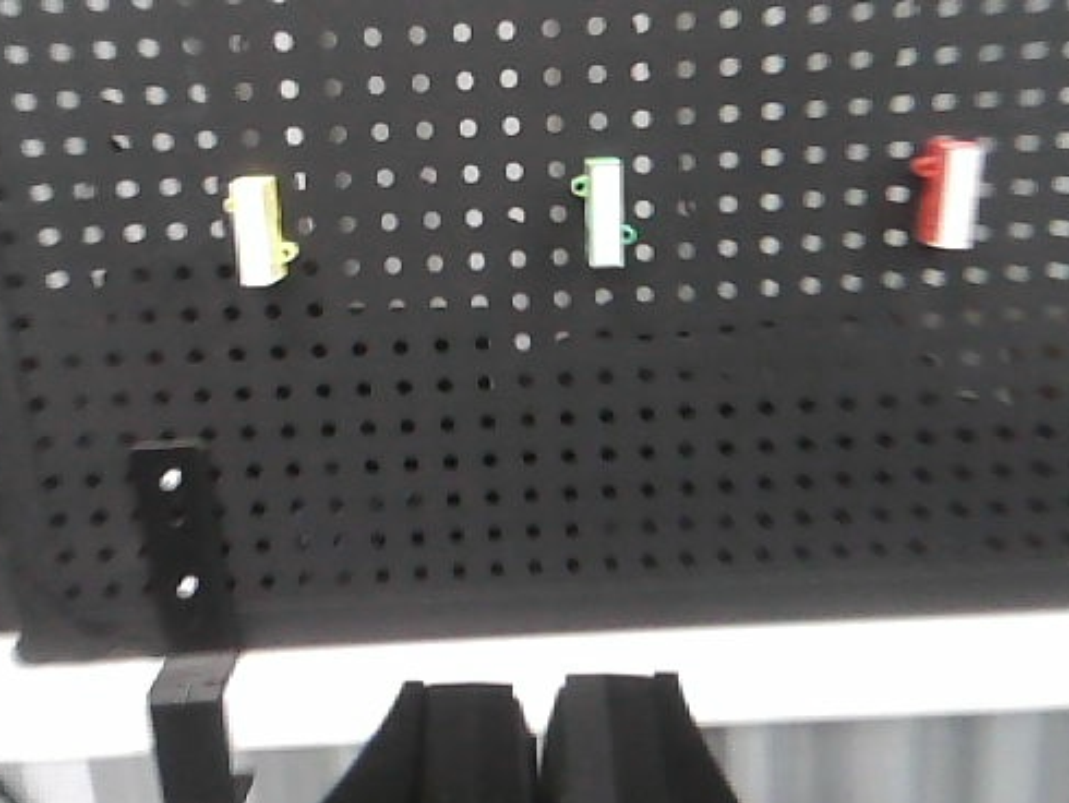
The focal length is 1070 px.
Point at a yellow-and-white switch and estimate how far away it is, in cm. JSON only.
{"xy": [260, 232], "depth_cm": 39.0}
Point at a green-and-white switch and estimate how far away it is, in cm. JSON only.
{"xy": [609, 212], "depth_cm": 39.8}
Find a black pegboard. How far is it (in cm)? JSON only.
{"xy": [738, 439], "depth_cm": 43.6}
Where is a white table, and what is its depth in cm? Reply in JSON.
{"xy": [913, 677], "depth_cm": 44.0}
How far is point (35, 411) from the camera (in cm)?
42.4
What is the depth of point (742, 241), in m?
0.414
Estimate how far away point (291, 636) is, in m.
0.453
